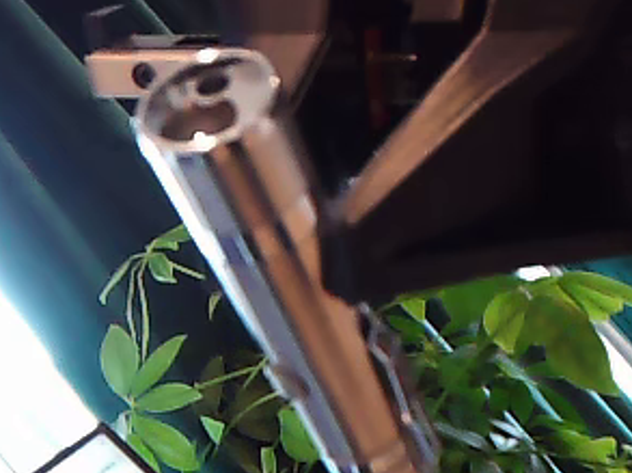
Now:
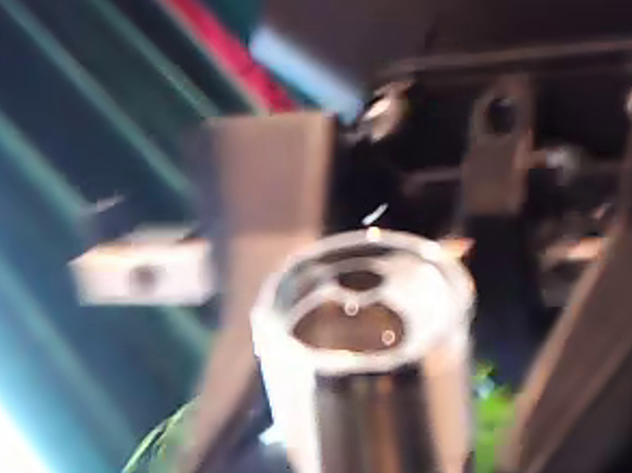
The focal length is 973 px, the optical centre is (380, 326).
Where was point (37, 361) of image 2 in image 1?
[5, 192]
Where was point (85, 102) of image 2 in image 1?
out of view
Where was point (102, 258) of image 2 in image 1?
moved
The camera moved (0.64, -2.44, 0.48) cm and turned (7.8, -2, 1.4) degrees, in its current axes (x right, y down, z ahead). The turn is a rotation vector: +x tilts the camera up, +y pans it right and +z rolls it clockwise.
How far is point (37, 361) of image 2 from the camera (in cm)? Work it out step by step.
In image 1: (5, 192)
Lens distortion: small
Corrected for the turn = (5, 192) rotated by (-7.8, 2, -1.4) degrees = (45, 335)
Disparity in y = 335 - 361 = -26 px
Pixels from centre = 335 - 326 = 9 px
Depth = (focal length * move down - pixels from centre * move ahead) / disparity = (973 * (-2.44) - 9 * 0.48) / (-26) = (-2374.12 - 4.32) / (-26) = -2378.44 / (-26) = 91.5 cm
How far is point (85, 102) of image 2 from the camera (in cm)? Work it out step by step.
In image 1: out of view, so can't triangulate
Estimated depth: about 114.0 cm
